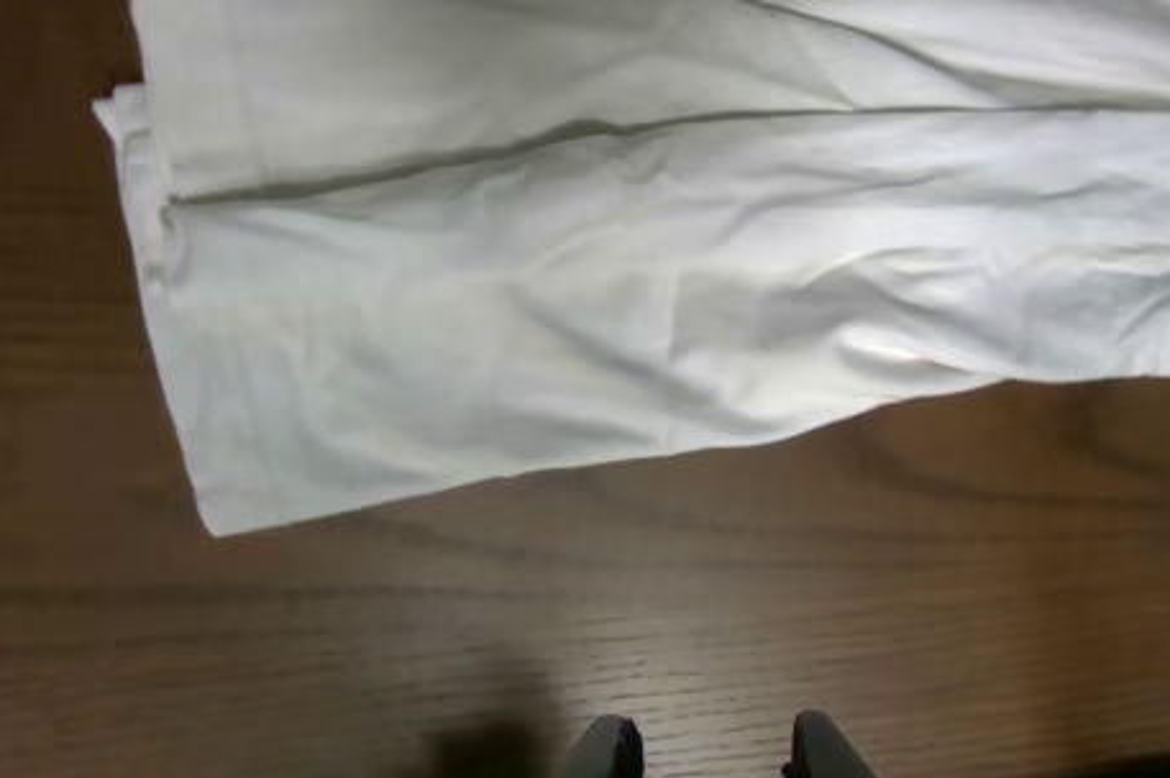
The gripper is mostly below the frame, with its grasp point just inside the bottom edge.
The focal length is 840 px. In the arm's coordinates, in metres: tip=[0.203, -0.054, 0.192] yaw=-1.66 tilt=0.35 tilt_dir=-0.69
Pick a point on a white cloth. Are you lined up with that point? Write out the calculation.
White cloth: at (697, 282)
Where the gripper would land: (576, 467)
Gap right in the picture ≈ 0.042 m
Gap up in the picture ≈ 0.063 m
Picture right, in the arm's axes = (cos(yaw), sin(yaw)) = (cos(-1.66), sin(-1.66)) = (-0.089, -0.996)
Picture up, in the arm's axes = (-sin(yaw), cos(yaw)) = (0.996, -0.089)
Move = gap right · picture right + gap up · picture up = 0.042 · (-0.089, -0.996) + 0.063 · (0.996, -0.089) = (0.059, -0.047) m
Goal = tip + move = (0.203, -0.054) + (0.059, -0.047) = (0.262, -0.101) m
Distance to move = √(0.059² + (-0.047)²) = 0.075 m
Lined up (within 0.02 m)? 0.075 ≥ 0.02, so no
